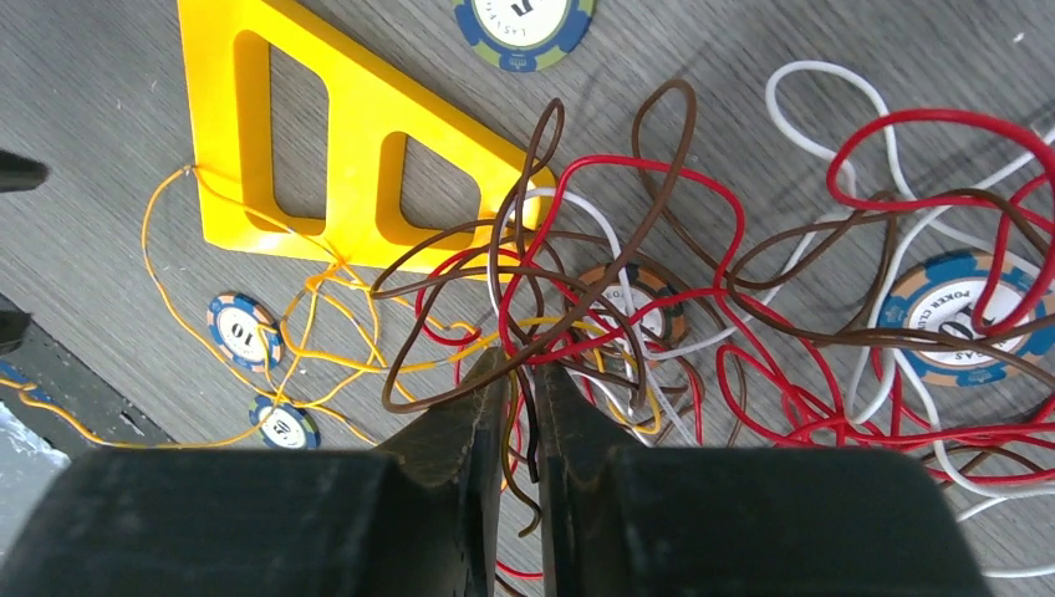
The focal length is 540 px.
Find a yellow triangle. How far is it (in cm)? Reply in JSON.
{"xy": [386, 108], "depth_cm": 15.4}
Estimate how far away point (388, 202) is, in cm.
17.7
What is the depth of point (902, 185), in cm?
13.4
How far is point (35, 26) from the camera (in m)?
0.201
